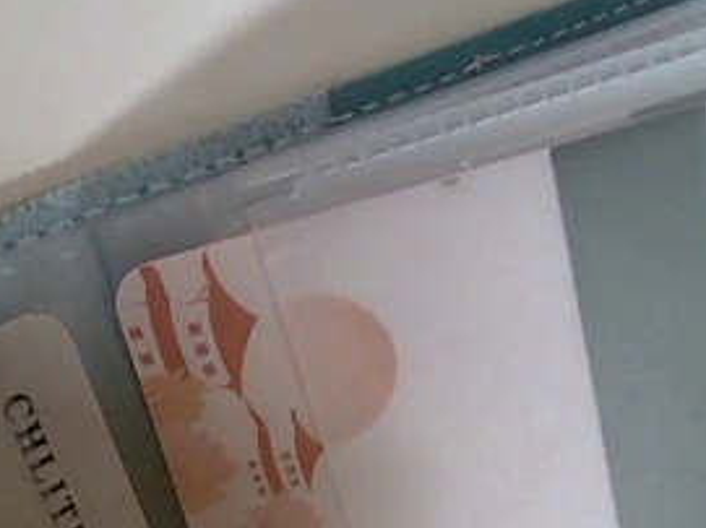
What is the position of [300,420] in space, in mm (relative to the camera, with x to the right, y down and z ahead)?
(-4, 13, 83)

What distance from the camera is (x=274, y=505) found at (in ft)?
0.273

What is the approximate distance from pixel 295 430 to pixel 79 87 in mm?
33

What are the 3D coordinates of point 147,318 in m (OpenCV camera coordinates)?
(-0.016, 0.004, 0.079)

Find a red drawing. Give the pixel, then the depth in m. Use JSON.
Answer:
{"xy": [337, 368], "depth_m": 0.083}

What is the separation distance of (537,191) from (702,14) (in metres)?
0.047

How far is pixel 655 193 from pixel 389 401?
29mm

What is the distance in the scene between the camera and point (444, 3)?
0.338 feet

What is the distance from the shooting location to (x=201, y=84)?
0.089 m

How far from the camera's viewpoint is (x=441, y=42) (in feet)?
0.338

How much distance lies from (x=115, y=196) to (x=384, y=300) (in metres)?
0.023

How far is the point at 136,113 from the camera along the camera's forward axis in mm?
86

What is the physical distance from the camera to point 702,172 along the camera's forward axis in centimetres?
9.2

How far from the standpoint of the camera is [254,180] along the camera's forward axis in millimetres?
83

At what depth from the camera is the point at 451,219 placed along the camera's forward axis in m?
0.085
